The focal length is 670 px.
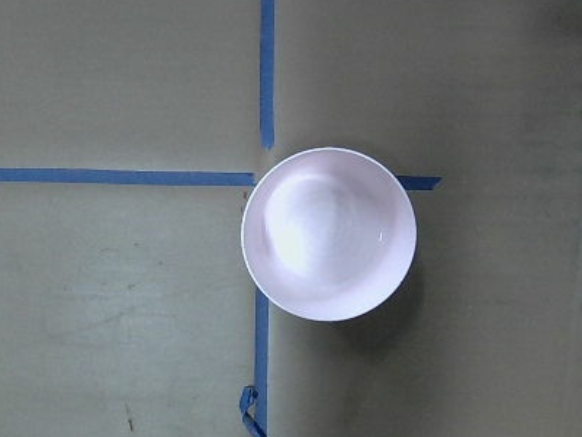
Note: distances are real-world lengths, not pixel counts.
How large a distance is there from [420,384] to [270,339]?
0.398ft

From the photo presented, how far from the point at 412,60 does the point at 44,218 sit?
0.295 meters

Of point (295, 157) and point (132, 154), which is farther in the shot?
point (132, 154)

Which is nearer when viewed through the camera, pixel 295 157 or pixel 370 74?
pixel 295 157

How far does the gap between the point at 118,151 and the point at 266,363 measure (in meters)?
0.195

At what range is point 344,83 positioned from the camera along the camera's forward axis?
0.490m

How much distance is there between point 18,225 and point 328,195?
23.3cm

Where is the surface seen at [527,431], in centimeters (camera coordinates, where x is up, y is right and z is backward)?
(-16.7, 18.6, -52.0)

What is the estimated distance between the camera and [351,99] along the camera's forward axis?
491 mm

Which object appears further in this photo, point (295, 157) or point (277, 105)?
point (277, 105)

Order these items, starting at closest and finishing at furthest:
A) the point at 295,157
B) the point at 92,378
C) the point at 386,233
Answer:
1. the point at 295,157
2. the point at 386,233
3. the point at 92,378

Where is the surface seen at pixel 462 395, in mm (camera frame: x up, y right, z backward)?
(-138, 133, -517)

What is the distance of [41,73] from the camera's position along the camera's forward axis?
489mm

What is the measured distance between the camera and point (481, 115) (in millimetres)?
492

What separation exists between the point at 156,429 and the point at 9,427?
11.6 centimetres

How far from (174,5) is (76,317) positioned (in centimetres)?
24.3

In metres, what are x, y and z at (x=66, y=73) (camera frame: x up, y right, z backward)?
(0.105, -0.162, -0.489)

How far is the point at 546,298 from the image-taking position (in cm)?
50.8

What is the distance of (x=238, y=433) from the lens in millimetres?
521

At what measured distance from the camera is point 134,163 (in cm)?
49.7

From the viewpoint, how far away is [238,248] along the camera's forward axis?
1.654 ft

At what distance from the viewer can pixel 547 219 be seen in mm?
501

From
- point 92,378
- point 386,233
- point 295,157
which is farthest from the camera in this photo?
point 92,378
